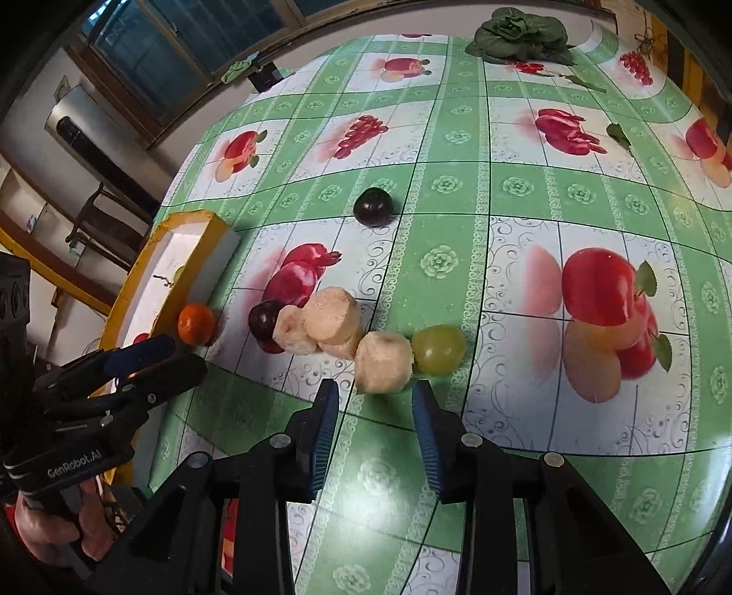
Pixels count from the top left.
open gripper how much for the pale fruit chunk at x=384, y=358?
Close to 2.8 cm.

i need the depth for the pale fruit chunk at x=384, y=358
The camera is 12.5 cm from the pale fruit chunk at x=384, y=358.

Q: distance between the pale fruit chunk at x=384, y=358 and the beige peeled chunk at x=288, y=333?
That's roughly 5.9 cm.

